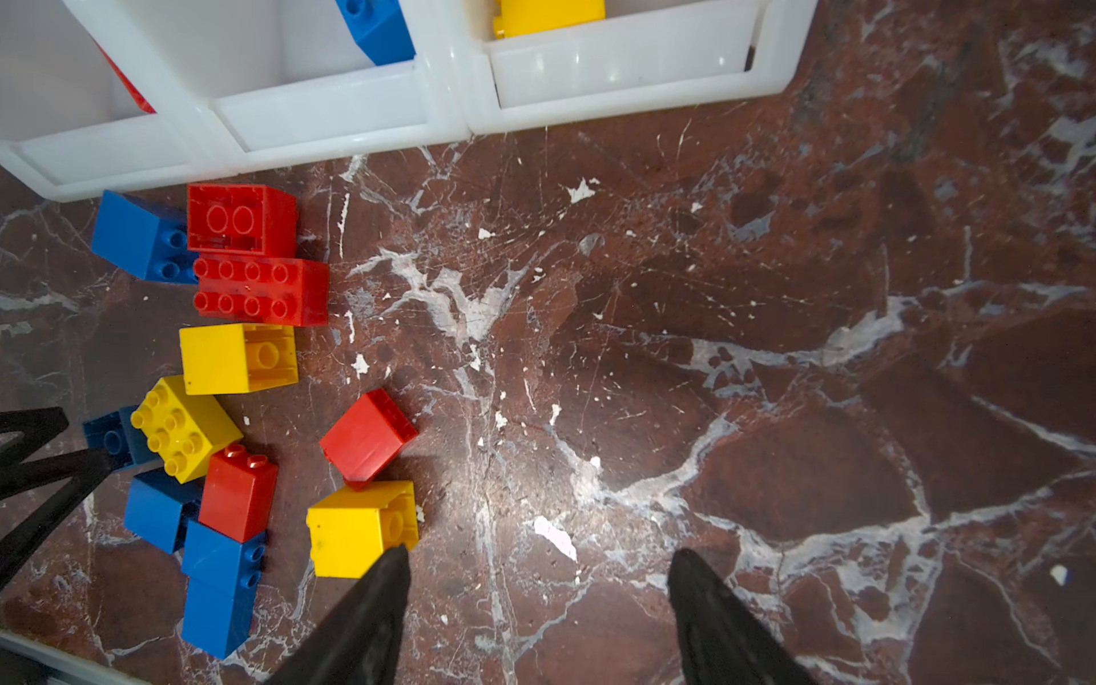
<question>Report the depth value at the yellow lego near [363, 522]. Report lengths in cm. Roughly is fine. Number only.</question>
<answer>18</answer>
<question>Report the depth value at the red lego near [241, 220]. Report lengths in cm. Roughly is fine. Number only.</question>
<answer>20</answer>
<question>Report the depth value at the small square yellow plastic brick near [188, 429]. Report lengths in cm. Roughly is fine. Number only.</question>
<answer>21</answer>
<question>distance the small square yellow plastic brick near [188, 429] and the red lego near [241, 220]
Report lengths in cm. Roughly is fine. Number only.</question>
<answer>11</answer>
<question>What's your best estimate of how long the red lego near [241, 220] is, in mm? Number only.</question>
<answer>54</answer>
